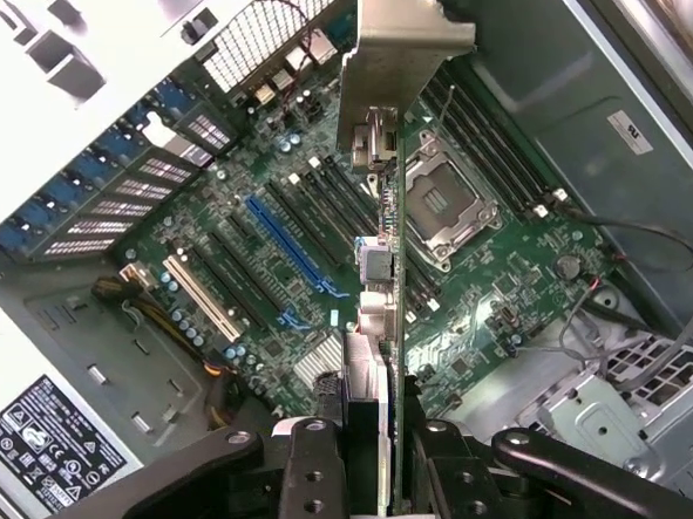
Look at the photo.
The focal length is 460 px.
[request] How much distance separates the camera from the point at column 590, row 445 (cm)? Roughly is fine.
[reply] 32 centimetres.
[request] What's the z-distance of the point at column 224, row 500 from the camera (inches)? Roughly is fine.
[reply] 4 inches.
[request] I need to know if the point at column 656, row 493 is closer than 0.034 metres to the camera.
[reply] No.
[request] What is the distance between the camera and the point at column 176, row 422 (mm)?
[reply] 298 millimetres.
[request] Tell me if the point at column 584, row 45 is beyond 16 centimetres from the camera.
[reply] Yes.
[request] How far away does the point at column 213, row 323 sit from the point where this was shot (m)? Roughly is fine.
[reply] 0.38 metres.
